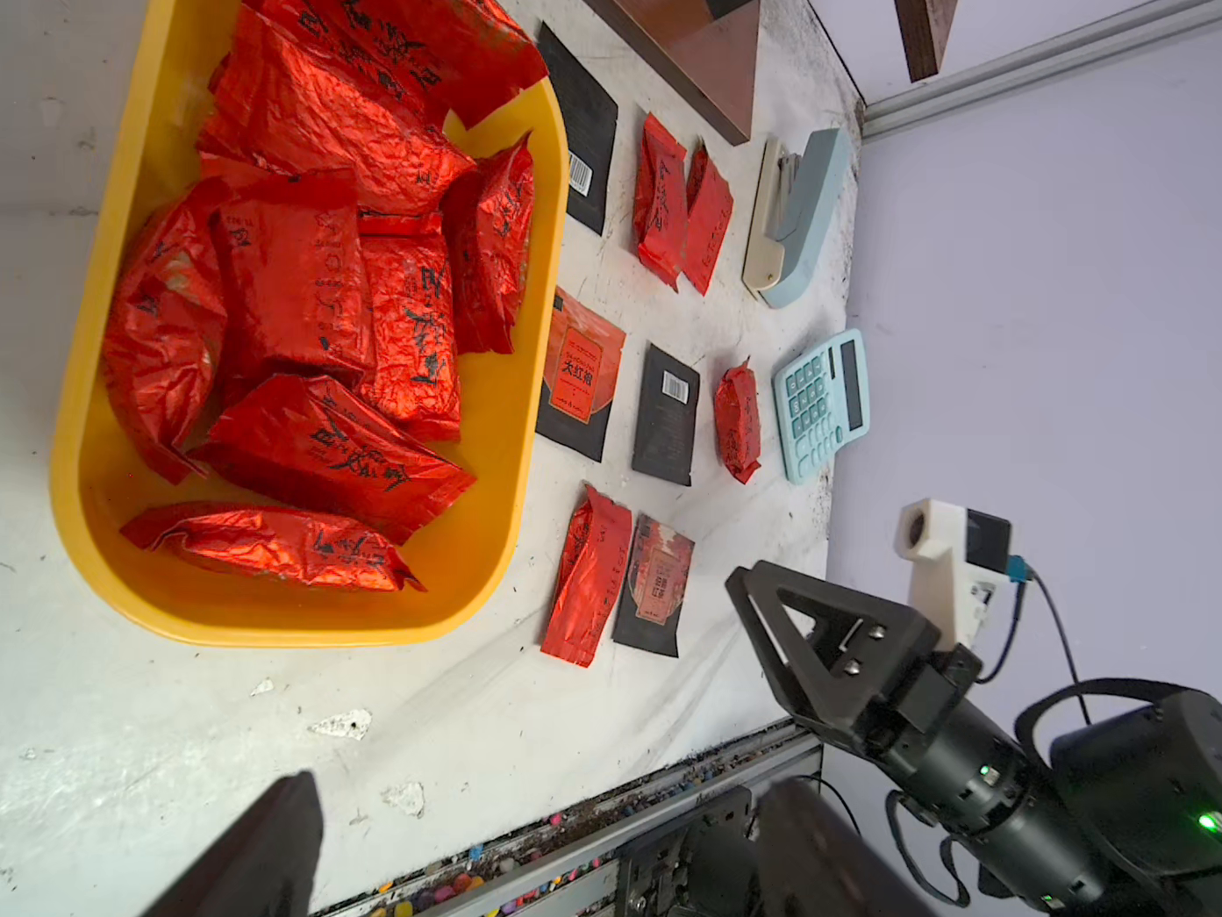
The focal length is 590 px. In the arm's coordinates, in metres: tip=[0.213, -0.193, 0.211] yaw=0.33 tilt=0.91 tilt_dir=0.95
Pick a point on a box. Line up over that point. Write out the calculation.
Box: at (313, 628)
Spot straight below the gripper: (246, 653)
Error right in the image ≈ 0.022 m
Error up in the image ≈ 0.003 m
Image right, in the arm's axes = (cos(yaw), sin(yaw)) = (cos(0.33), sin(0.33)) = (0.946, 0.324)
Image up, in the arm's axes = (-sin(yaw), cos(yaw)) = (-0.324, 0.946)
Move = error right × image right + error up × image up = 0.022 × (0.946, 0.324) + 0.003 × (-0.324, 0.946) = (0.020, 0.010) m
Target = tip + move = (0.213, -0.193) + (0.020, 0.010) = (0.233, -0.183) m
Length of the move = √(0.020² + 0.010²) = 0.022 m
Lined up before moving (within 0.02 m)? 0.022 ≥ 0.02, so no
